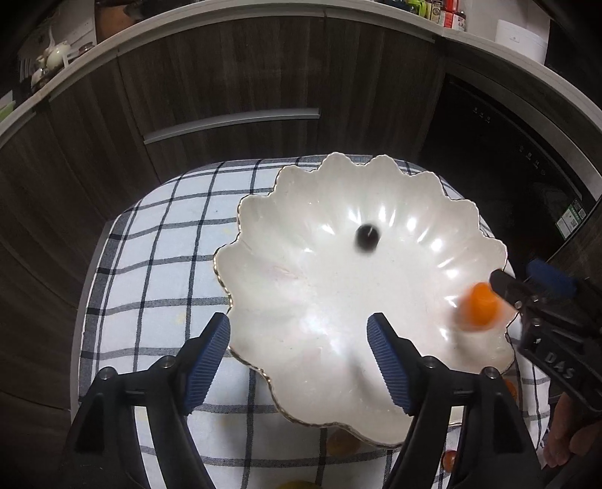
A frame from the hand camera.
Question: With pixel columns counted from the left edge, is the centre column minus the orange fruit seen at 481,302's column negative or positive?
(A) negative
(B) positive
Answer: (A)

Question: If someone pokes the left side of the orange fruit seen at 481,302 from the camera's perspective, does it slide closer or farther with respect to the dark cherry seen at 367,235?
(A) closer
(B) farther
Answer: (B)

